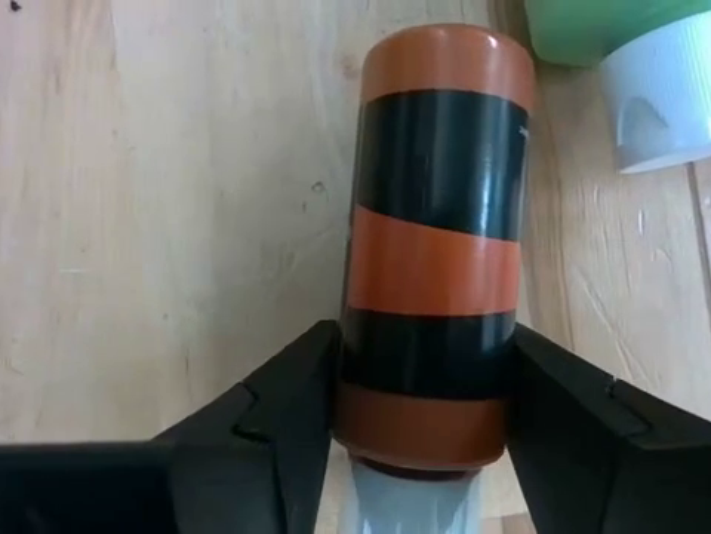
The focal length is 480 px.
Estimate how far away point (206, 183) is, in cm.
10.6
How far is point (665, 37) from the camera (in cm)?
8.1
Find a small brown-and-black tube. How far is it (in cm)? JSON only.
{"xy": [431, 239], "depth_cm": 8.1}
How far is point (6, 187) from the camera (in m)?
0.103
